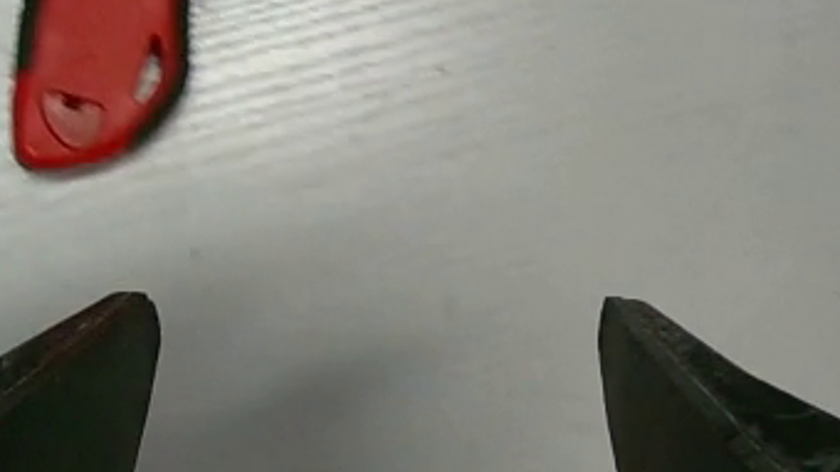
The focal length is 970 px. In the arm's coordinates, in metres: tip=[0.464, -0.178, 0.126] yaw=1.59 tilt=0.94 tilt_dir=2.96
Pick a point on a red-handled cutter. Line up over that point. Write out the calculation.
Red-handled cutter: at (100, 53)
Going straight down, the gripper lands at: (282, 285)
Error right in the picture: about -0.045 m
Error up in the picture: about 0.055 m
Picture right, in the arm's axes = (cos(yaw), sin(yaw)) = (cos(1.59), sin(1.59)) = (-0.019, 1.000)
Picture up, in the arm's axes = (-sin(yaw), cos(yaw)) = (-1.000, -0.019)
Move = error right * picture right + error up * picture up = -0.045 * (-0.019, 1.000) + 0.055 * (-1.000, -0.019) = (-0.054, -0.046) m
Target = tip + move = (0.464, -0.178) + (-0.054, -0.046) = (0.410, -0.224) m
Length of the move = sqrt((-0.054)^2 + (-0.046)^2) = 0.071 m
Lined up to begin with (within 0.02 m)? 0.071 >= 0.02, so no
